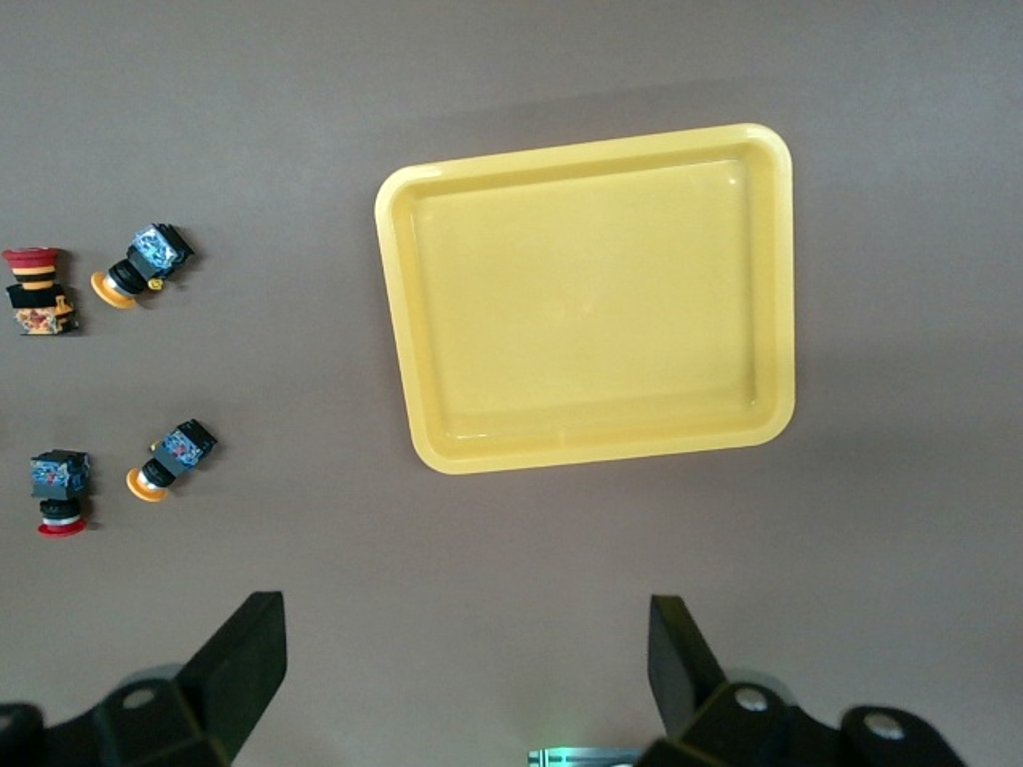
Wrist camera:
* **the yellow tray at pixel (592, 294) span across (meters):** 0.333
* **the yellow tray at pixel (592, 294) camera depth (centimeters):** 53.9
